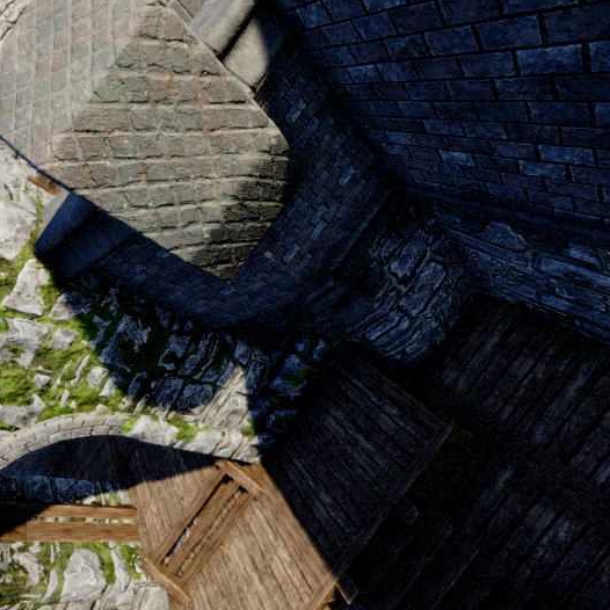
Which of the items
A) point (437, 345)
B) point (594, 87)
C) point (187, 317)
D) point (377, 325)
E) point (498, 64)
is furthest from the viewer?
point (437, 345)

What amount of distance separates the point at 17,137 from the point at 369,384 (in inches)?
222

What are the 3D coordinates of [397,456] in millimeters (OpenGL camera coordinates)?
(1404, -2322, -5667)

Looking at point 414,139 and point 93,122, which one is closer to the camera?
point 93,122

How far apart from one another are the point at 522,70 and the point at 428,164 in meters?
1.58

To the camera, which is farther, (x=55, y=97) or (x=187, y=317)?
(x=187, y=317)

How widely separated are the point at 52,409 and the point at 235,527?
159 inches

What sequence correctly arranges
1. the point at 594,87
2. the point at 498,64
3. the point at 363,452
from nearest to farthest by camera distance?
the point at 594,87, the point at 498,64, the point at 363,452

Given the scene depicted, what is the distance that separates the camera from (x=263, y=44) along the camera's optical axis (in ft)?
10.6

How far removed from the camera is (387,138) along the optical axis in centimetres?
389

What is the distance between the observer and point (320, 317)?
6.39 m

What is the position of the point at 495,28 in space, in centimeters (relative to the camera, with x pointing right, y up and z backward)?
(106, 154, -213)

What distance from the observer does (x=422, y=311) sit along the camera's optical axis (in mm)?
7272

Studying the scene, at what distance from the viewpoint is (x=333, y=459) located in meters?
6.28

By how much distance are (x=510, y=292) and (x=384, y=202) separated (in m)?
3.79

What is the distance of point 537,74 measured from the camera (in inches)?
87.5

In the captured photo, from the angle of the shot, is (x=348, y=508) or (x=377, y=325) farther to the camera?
(x=377, y=325)

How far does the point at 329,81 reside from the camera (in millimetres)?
3641

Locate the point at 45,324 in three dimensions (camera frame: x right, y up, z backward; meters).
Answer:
(-3.11, -0.23, -4.36)

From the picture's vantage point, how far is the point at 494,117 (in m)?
2.72

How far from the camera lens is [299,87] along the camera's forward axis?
3.61m

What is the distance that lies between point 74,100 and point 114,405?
13.9 ft

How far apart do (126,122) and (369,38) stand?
6.10ft
